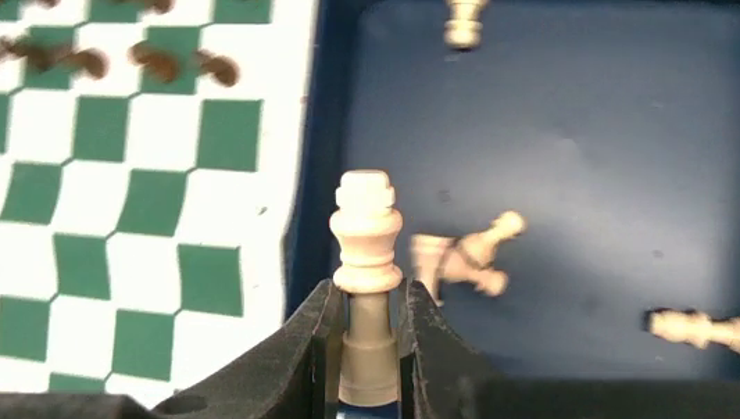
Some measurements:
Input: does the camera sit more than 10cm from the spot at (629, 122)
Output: yep
